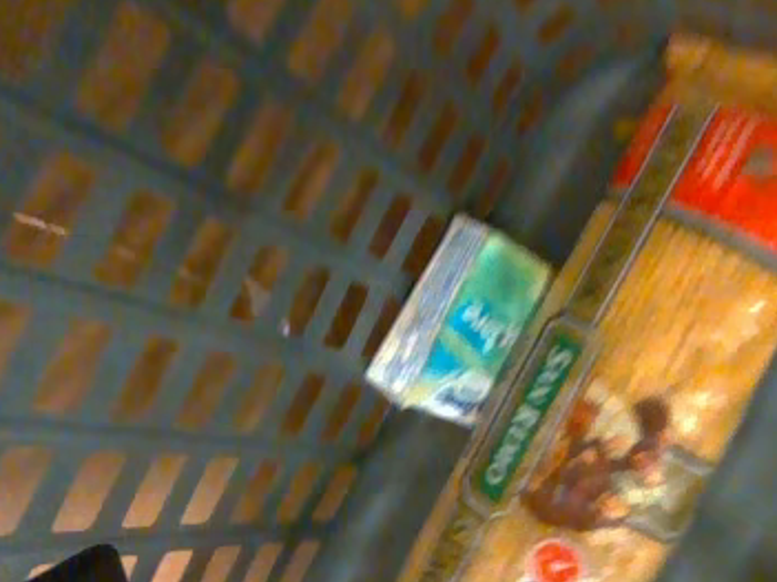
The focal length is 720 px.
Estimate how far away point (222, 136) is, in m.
0.193
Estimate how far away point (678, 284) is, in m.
0.271
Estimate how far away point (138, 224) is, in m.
0.186
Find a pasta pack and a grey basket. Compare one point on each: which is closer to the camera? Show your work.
Pasta pack: pixel (561, 516), depth ≈ 25.9 cm
Grey basket: pixel (131, 182), depth ≈ 17.9 cm
Comparison: 17.9 < 25.9
Closer: grey basket
